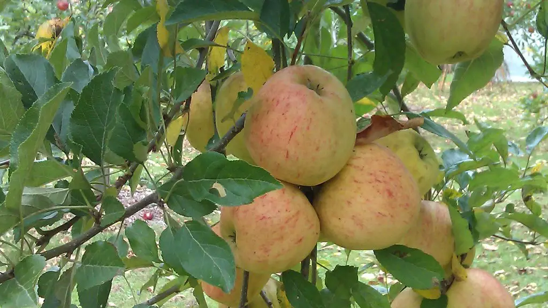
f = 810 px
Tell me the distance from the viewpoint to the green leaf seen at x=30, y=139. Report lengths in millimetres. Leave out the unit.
441

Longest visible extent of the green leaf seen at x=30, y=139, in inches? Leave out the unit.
2.9

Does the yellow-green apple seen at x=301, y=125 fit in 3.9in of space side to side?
yep

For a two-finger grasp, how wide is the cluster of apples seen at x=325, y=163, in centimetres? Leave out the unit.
19.6

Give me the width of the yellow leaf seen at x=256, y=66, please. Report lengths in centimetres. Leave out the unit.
2.3

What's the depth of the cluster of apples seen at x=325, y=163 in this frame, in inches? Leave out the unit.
21.2

